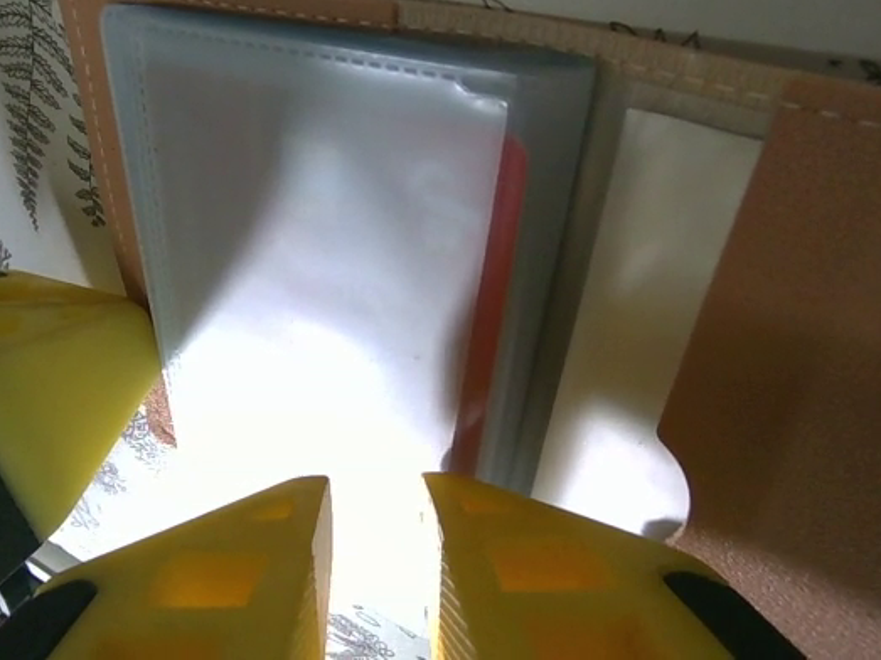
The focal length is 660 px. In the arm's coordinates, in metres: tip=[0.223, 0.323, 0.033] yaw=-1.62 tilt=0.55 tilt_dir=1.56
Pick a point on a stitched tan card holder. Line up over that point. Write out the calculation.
Stitched tan card holder: pixel (819, 357)
Where the gripper would land: (418, 452)
Offset right in the picture: about 0.046 m
Offset up in the picture: about 0.030 m
Picture right, in the arm's axes = (cos(yaw), sin(yaw)) = (cos(-1.62), sin(-1.62)) = (-0.049, -0.999)
Picture up, in the arm's axes = (-sin(yaw), cos(yaw)) = (0.999, -0.049)
Move = offset right * picture right + offset up * picture up = 0.046 * (-0.049, -0.999) + 0.030 * (0.999, -0.049) = (0.028, -0.047) m
Goal = tip + move = (0.223, 0.323) + (0.028, -0.047) = (0.251, 0.276) m
Length of the move = sqrt(0.028^2 + (-0.047)^2) = 0.055 m
Lined up before moving (within 0.02 m)? 0.055 >= 0.02, so no
